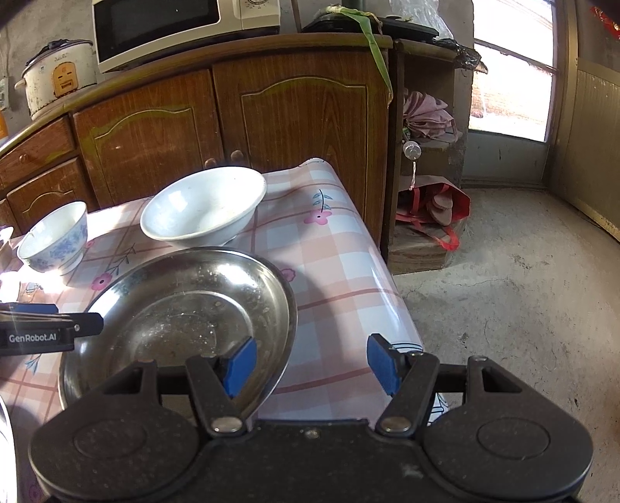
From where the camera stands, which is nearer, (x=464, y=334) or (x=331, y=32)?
(x=331, y=32)

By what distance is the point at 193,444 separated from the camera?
0.156 ft

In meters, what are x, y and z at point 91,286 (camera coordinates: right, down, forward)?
(-0.269, 0.018, 0.280)

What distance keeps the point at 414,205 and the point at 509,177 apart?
1.11 m

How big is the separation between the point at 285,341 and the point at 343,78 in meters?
0.56

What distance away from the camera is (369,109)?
1.824 feet

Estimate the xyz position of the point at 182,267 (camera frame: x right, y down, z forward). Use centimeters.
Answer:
(-12.7, -0.4, 26.7)

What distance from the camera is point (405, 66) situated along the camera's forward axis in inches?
28.92

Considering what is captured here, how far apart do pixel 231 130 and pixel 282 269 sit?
0.44 metres

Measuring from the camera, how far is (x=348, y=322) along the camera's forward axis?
215 millimetres

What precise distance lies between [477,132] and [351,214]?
1434 mm

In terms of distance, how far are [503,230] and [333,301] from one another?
122.0cm

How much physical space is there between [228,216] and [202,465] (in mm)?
334

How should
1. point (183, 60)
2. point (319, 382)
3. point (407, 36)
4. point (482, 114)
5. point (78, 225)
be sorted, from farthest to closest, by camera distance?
point (482, 114), point (407, 36), point (183, 60), point (78, 225), point (319, 382)

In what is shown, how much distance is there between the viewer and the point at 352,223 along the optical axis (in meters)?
0.31

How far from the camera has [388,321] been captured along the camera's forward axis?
0.691 ft

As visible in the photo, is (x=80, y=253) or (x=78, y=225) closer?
(x=78, y=225)

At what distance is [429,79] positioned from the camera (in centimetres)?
80.6

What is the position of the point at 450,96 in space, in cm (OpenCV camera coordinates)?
(55.3, -69.4, 88.9)

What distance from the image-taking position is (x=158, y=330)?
0.23 metres

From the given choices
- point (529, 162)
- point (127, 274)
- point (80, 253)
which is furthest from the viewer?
point (529, 162)

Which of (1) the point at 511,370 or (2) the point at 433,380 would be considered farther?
(1) the point at 511,370

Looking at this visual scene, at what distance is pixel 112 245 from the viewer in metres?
0.34
